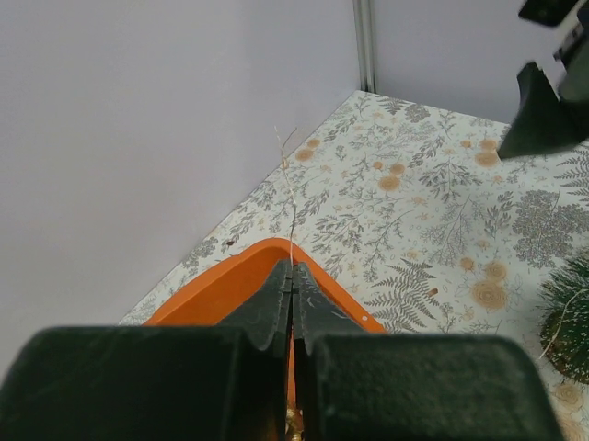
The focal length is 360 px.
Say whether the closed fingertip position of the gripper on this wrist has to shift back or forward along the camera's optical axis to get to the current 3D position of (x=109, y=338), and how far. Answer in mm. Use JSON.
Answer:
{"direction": "back", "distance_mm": 116}

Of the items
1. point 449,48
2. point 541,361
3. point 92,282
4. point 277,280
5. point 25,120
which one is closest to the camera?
point 277,280

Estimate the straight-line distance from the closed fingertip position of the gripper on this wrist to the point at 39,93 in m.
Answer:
0.42

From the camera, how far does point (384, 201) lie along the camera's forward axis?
0.65m

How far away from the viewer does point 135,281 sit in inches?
24.10

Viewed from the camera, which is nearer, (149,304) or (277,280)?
(277,280)

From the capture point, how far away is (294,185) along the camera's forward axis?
2.399 ft

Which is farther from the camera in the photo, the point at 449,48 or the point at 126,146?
the point at 449,48

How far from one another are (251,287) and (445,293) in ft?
0.93

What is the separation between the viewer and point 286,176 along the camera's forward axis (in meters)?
0.74

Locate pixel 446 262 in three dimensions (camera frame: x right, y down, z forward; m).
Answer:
(0.231, 0.059, 0.547)

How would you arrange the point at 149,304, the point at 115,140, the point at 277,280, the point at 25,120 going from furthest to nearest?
1. the point at 149,304
2. the point at 115,140
3. the point at 25,120
4. the point at 277,280

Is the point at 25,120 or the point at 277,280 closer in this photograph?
the point at 277,280

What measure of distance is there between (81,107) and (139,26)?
0.13m

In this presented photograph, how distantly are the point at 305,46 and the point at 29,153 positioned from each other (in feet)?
1.66

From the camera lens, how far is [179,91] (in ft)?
1.75

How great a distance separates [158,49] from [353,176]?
0.40 meters

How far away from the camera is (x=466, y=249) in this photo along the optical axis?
553 mm

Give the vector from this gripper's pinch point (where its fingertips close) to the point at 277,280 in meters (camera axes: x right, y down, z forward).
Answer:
(-0.004, -0.001, -0.032)

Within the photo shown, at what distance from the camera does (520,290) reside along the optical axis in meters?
0.49

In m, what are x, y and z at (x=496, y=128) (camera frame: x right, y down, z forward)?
(0.396, -0.189, 0.701)

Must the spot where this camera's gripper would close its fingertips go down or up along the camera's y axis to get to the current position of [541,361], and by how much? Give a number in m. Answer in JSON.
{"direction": "down", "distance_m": 0.150}

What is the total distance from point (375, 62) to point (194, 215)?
0.56 meters

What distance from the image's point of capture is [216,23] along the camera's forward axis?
53.6 centimetres

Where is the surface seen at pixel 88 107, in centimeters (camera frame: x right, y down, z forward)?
(-26.1, -14.7, 44.8)

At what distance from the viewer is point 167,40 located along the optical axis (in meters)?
0.49

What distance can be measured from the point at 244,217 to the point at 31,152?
1.193 feet
